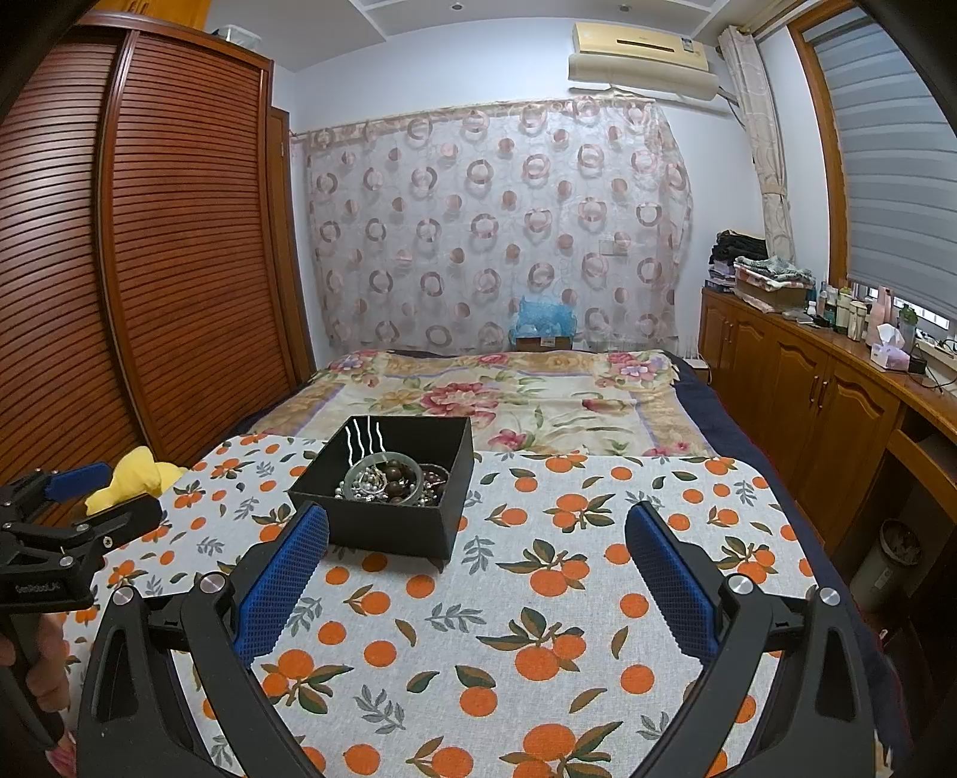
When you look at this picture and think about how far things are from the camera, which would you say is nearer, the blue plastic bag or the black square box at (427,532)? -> black square box
